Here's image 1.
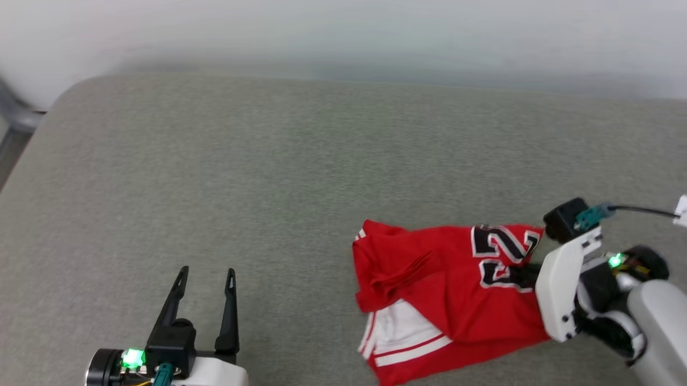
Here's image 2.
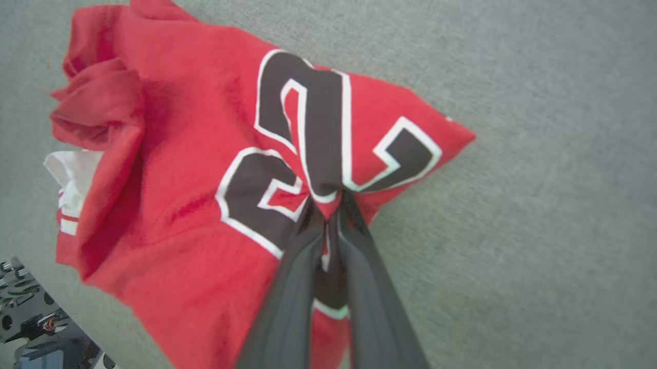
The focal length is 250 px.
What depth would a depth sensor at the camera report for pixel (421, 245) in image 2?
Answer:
approx. 13.7 centimetres
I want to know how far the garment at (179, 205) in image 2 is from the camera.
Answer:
approx. 11.9 centimetres
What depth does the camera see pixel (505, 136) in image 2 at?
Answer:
approx. 14.2 centimetres
